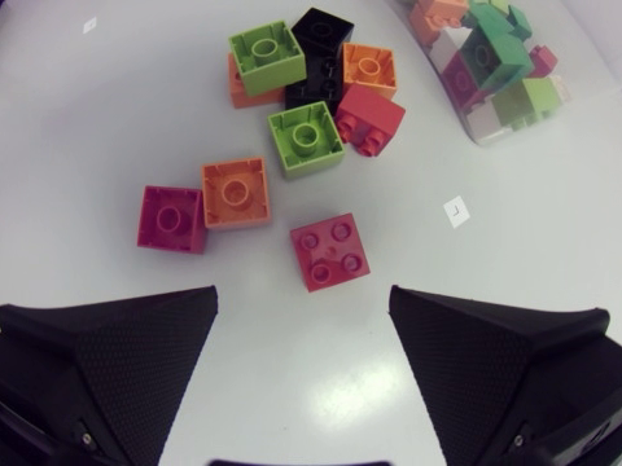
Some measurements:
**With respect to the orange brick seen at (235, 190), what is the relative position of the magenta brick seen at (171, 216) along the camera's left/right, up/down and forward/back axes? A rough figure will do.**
Left by 3 centimeters / down by 1 centimeter / back by 1 centimeter.

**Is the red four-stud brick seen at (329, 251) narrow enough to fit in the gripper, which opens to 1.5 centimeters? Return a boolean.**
False

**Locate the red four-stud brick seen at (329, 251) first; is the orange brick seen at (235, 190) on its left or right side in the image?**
Left.

